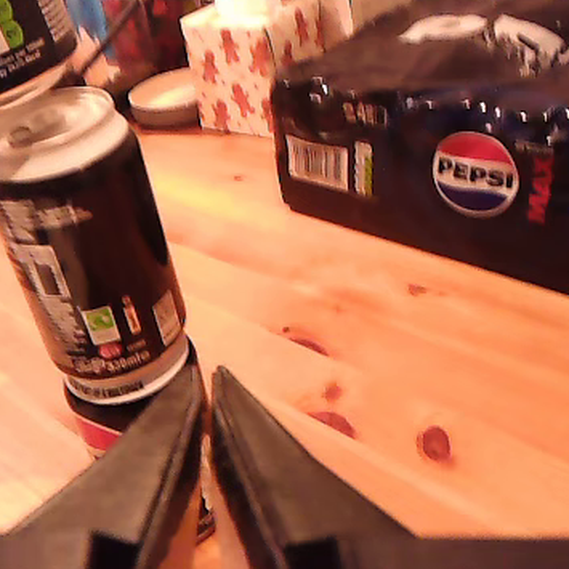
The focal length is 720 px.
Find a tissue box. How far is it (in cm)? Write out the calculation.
Pixel: (238, 56)
Edge pixels: (250, 20), (265, 136)
Apparent span = sqrt((265 - 250)**2 + (136 - 20)**2) = 117 px
Actual span ~ 12.0 cm
Distance from the camera = focal length * actual span / apparent span = 720 * 12.0 / 117 = 73.8 cm
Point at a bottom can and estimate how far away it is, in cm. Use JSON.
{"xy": [103, 423], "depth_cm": 31.5}
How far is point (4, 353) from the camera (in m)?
0.54
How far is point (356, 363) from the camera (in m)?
0.45
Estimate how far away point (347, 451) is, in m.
0.39
